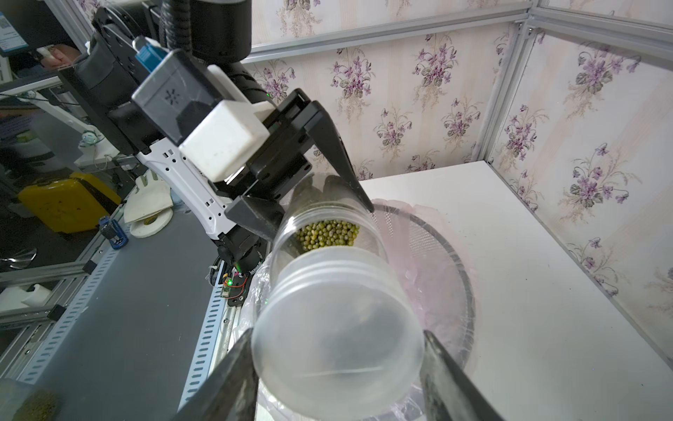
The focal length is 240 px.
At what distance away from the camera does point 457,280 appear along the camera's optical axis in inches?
9.92

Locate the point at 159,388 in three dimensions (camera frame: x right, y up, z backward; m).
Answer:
(-0.343, -0.319, -0.449)

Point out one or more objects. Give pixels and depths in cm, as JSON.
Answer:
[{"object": "whitish lid", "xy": [338, 328], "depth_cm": 8.2}]

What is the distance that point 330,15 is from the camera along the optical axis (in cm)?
54.2

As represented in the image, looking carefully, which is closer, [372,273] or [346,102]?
[372,273]

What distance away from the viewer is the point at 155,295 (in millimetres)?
584

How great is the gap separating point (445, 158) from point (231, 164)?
0.868m

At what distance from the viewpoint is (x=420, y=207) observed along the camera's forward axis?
32.0 centimetres

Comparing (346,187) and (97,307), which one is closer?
(346,187)

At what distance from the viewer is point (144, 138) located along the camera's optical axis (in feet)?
1.262

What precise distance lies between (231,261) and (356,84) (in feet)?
1.743

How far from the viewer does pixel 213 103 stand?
10.1 centimetres

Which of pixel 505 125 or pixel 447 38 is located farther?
pixel 505 125

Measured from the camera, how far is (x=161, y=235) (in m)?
0.722

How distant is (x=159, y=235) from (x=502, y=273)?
0.943 m

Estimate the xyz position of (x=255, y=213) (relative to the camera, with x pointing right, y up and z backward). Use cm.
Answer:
(-6.4, -0.3, -17.9)

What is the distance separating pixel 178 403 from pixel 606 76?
1.006m

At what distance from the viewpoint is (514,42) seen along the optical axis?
0.610m
